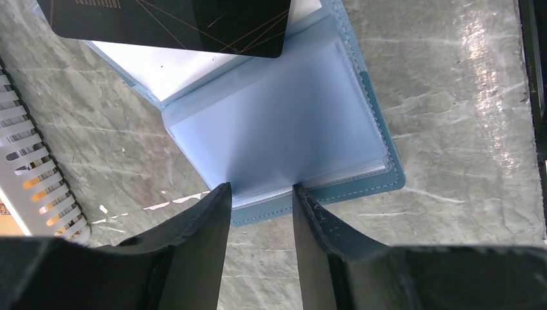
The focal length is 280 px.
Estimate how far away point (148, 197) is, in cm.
18.7
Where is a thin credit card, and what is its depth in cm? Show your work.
Location: (238, 27)
Opposite edges: (52, 28), (285, 28)
Size in the image = 285 - 52 = 233 px
Real size ≈ 8.0 cm
Distance from the camera = focal length × real size / size in the image = 280 × 8.0 / 233 = 9.6 cm
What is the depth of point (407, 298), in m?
0.030
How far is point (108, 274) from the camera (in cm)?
4.3
